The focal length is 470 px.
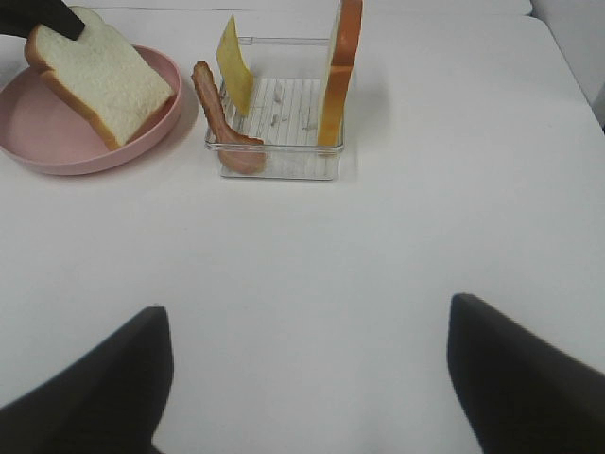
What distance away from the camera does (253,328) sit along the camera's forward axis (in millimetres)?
375

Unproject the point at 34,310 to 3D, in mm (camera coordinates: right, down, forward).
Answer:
(-219, 83, 390)

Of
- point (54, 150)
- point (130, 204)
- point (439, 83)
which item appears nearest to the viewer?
point (130, 204)

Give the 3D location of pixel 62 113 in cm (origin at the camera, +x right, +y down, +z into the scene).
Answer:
(-27.2, -11.0, 54.2)

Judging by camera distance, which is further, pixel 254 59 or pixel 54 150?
pixel 254 59

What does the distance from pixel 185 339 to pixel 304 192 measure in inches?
7.05

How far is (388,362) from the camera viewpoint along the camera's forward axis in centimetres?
35.5

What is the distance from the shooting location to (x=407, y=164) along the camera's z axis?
1.603ft

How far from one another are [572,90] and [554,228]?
0.725 feet

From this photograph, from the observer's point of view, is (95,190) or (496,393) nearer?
(496,393)

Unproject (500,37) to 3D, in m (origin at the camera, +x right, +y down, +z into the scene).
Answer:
(0.264, -0.229, 0.634)

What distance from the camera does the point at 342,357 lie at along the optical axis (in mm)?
358

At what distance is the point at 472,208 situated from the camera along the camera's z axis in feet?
1.472

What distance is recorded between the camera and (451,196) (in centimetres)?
45.9

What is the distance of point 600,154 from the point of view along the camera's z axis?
1.612 feet

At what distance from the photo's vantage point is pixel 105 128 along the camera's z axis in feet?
1.582

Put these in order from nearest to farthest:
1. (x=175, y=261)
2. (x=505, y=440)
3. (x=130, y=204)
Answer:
(x=505, y=440)
(x=175, y=261)
(x=130, y=204)

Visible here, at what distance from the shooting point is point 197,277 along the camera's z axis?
407mm

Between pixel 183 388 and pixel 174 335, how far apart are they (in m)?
0.043

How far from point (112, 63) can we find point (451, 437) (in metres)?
0.461

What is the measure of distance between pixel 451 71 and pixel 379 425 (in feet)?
1.422

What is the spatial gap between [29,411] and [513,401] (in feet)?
0.273

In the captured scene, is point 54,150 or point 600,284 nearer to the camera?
point 600,284
